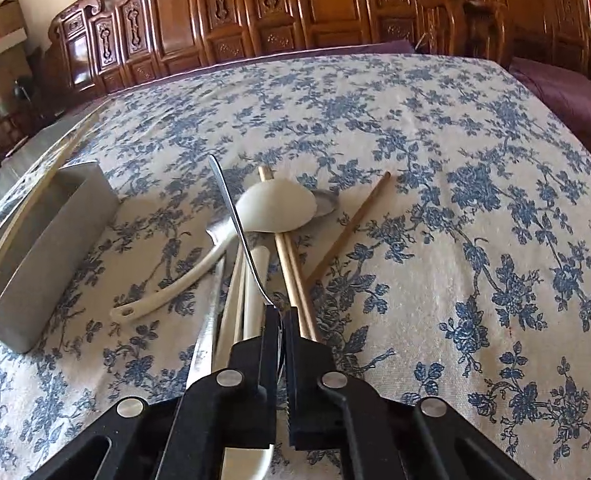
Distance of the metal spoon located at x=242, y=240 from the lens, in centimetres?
21.5 centimetres

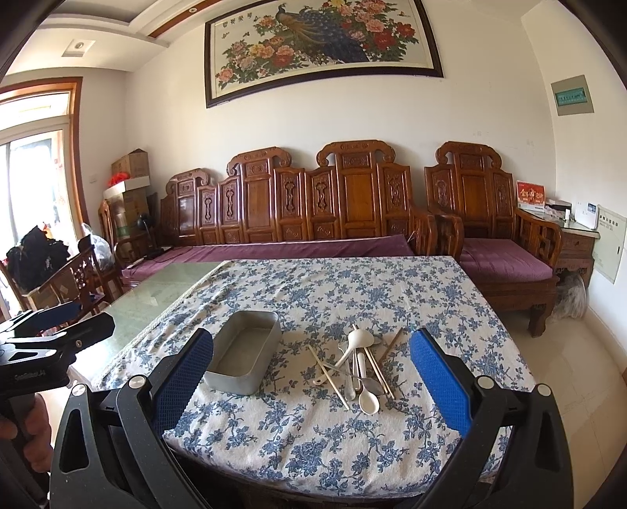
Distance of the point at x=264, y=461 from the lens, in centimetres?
26.0 centimetres

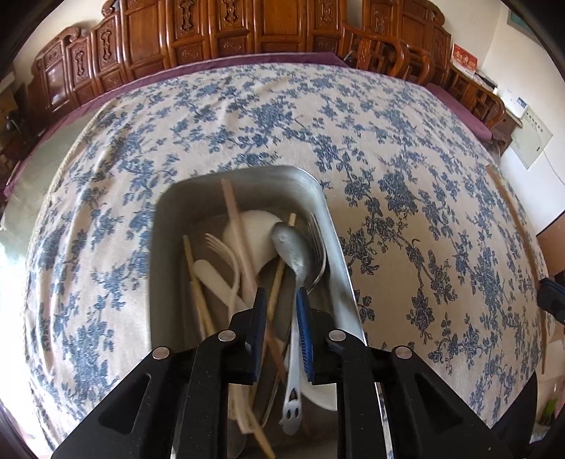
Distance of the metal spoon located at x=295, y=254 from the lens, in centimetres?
15.9 centimetres

